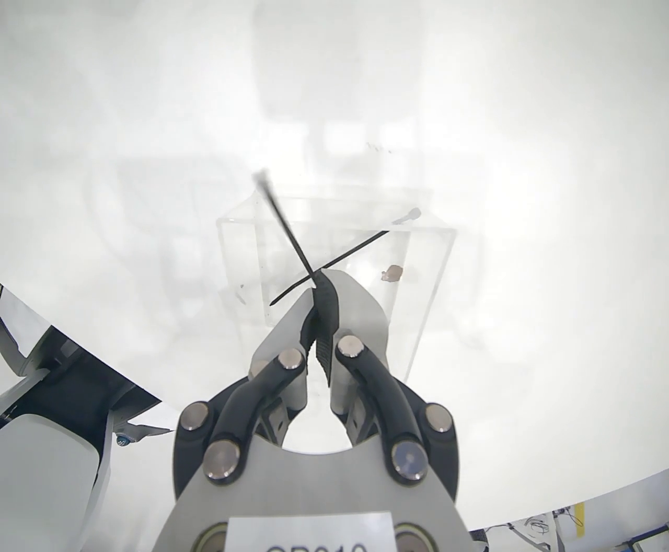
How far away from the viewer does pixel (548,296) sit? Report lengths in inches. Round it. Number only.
6

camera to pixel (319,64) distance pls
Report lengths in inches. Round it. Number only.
4

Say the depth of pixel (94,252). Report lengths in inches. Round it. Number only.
6

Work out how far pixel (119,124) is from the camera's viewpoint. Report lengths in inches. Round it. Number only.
5

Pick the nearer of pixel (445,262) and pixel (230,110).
pixel (230,110)

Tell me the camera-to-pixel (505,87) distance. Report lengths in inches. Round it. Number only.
4

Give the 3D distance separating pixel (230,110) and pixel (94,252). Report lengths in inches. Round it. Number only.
5

